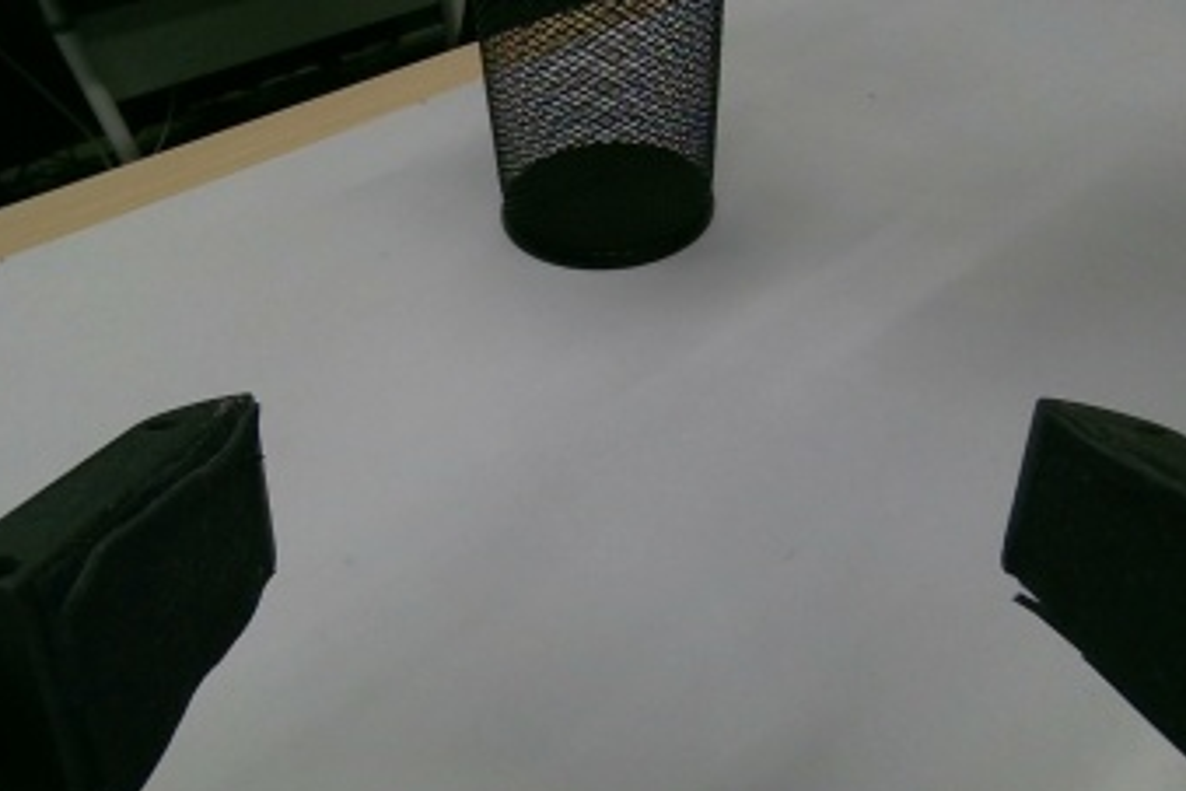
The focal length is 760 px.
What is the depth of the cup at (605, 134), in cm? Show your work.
Actual size ≈ 7.6 cm
Edges: (495, 134), (715, 134)
Size in the image = 715 − 495 = 220 px
Depth = focal length × actual size ÷ size in the image = 760 × 7.6 ÷ 220 = 26.3 cm
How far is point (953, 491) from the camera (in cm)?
19.9
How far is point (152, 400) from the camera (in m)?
0.24
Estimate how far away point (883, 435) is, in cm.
21.4
